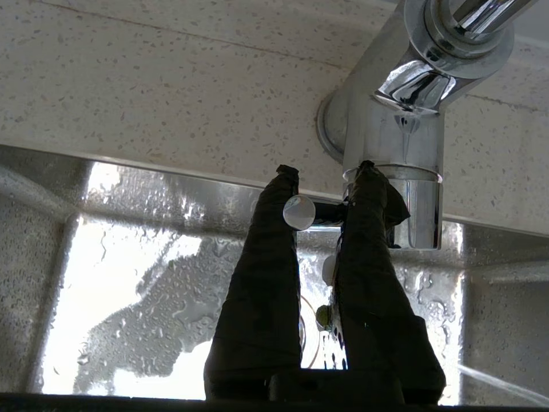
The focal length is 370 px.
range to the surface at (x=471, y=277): 17.1 inches
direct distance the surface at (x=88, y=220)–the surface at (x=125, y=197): 4.7 inches
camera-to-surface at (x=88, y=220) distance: 15.8 inches
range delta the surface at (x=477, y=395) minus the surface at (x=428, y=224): 9.8 inches
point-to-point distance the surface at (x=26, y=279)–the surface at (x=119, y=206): 4.2 inches
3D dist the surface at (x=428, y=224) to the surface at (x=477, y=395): 13.9 inches
